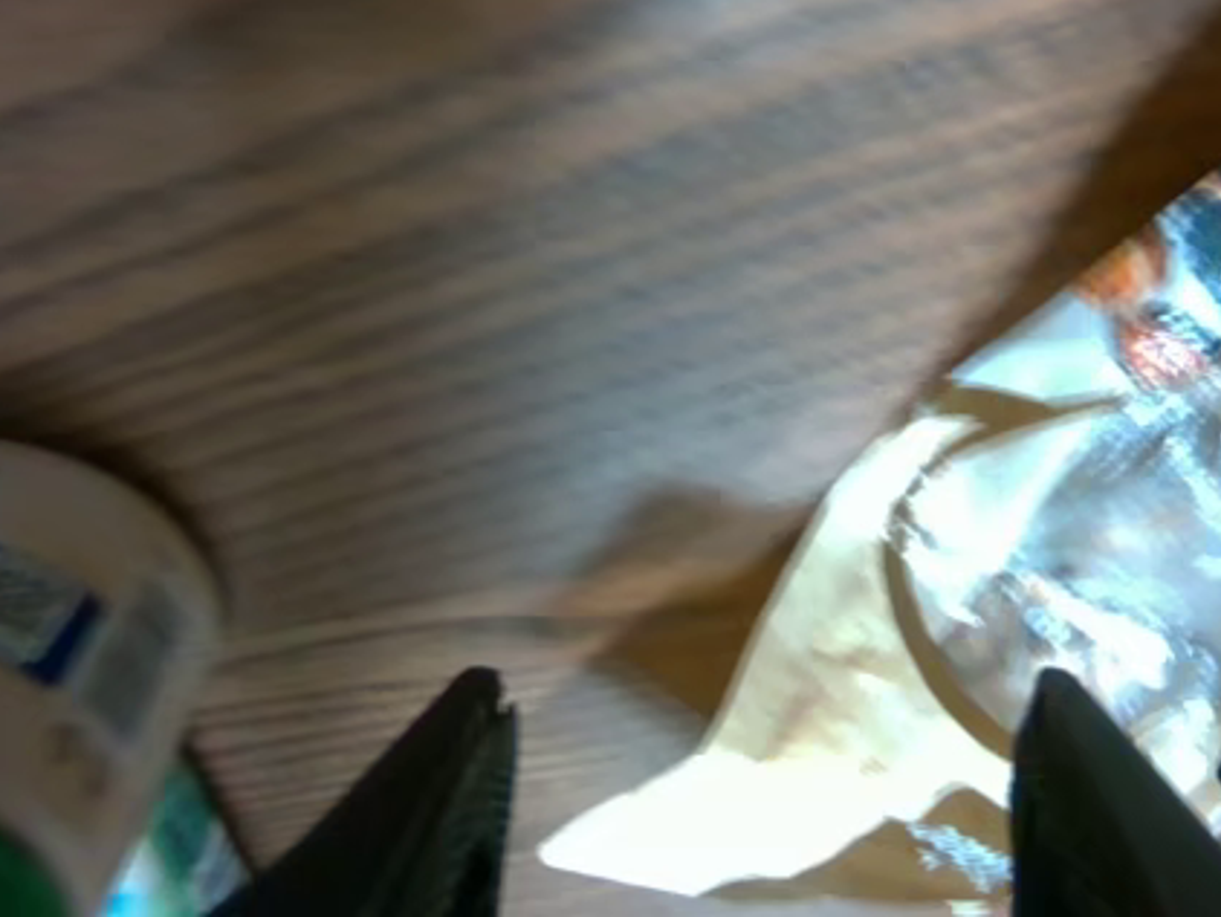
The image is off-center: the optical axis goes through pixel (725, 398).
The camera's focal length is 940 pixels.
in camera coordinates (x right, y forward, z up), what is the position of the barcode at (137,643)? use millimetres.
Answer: (-90, 143, -38)
